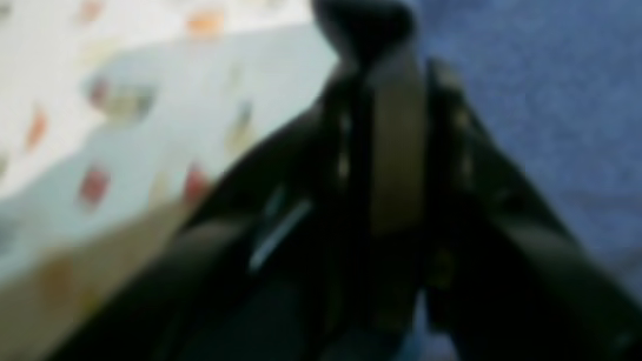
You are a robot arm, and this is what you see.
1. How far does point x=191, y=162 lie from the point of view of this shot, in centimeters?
It's roughly 19.1 cm from the lens.
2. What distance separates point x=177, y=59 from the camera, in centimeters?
19.9 cm.
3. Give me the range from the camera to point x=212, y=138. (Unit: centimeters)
It's about 19.4 cm away.
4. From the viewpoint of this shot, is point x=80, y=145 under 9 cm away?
No.
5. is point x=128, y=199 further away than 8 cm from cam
Yes.
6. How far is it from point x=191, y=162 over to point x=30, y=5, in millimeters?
Close to 66 mm.
